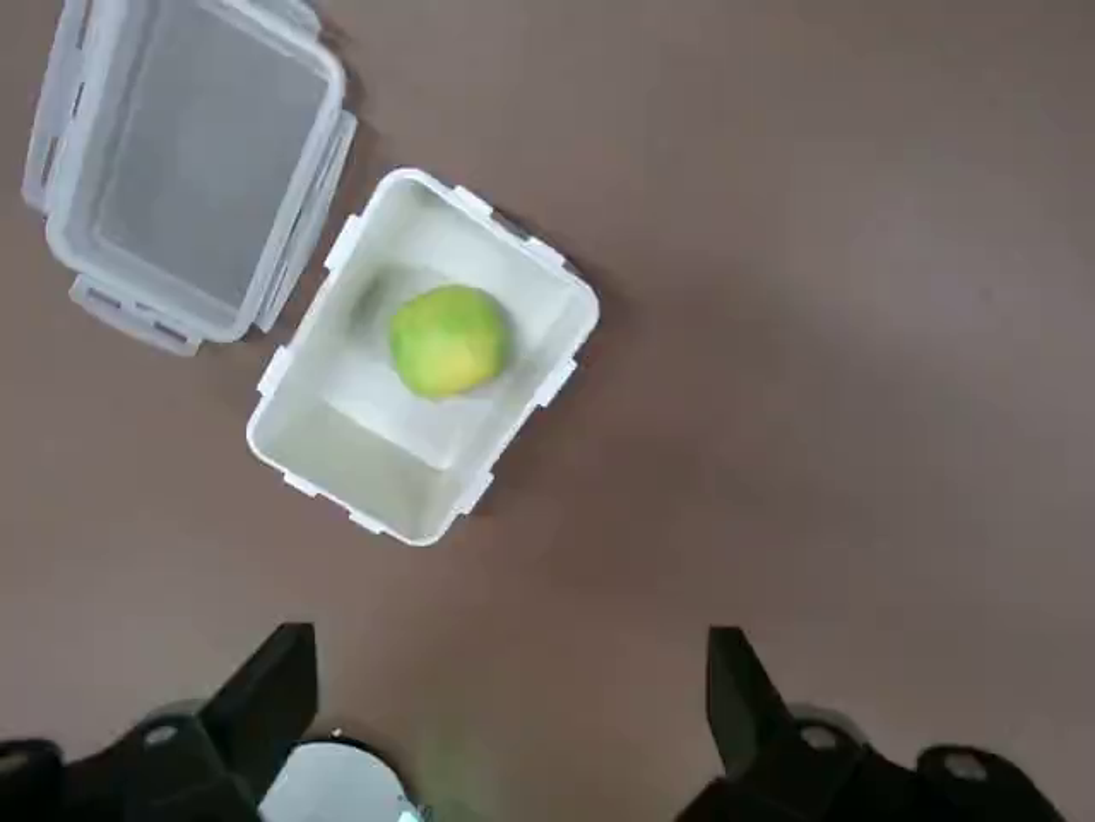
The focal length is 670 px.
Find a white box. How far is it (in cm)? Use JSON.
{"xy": [366, 463], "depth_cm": 50.7}
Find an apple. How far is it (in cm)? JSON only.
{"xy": [449, 339], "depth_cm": 45.2}
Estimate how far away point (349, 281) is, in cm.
43.4
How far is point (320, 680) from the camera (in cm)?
64.6
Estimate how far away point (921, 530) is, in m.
0.570
